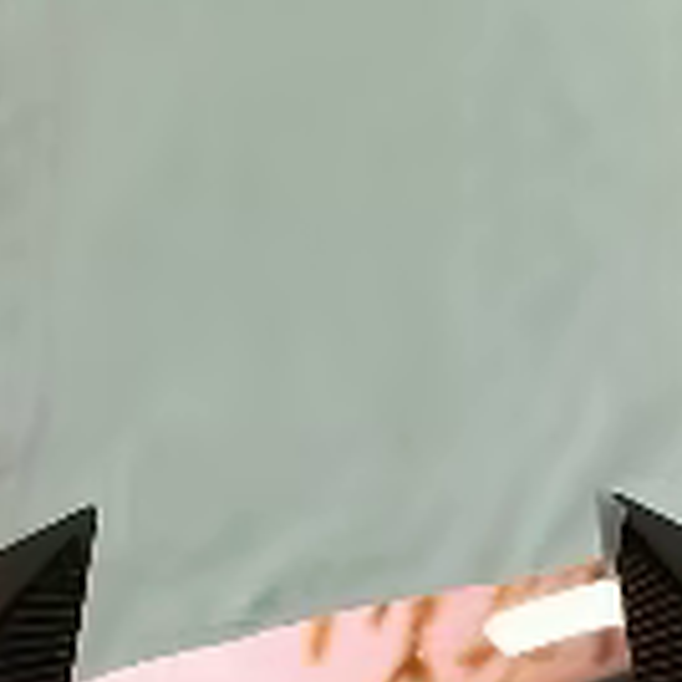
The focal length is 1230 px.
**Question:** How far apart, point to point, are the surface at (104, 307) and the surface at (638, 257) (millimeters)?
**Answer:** roughly 172 mm

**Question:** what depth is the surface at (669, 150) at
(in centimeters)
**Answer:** roughly 34.4 cm

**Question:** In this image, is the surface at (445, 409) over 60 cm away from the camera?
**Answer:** no

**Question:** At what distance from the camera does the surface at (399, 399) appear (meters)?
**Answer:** roughly 0.305 m

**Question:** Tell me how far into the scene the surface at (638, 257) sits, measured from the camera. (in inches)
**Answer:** roughly 13.8 in

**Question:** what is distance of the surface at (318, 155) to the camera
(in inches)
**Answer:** roughly 10.4 in

